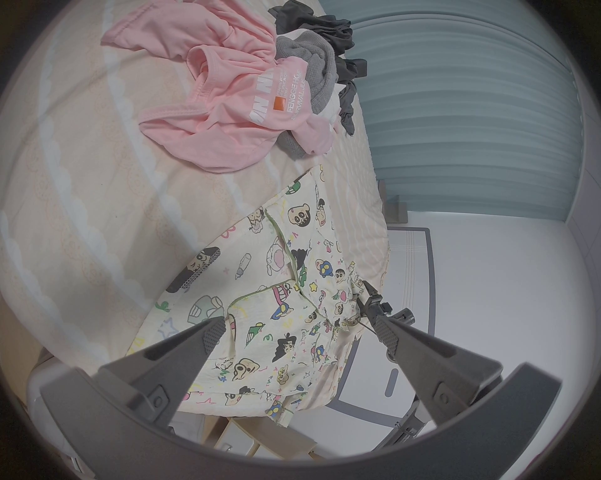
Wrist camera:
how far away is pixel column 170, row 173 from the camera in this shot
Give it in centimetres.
about 12.4 cm
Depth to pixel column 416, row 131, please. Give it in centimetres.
about 96.1 cm
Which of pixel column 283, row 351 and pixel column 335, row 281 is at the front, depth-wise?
pixel column 283, row 351
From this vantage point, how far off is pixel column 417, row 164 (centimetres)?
about 115.2 cm
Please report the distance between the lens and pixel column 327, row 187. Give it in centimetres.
about 40.5 cm
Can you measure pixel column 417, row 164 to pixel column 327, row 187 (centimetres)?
about 133.4 cm
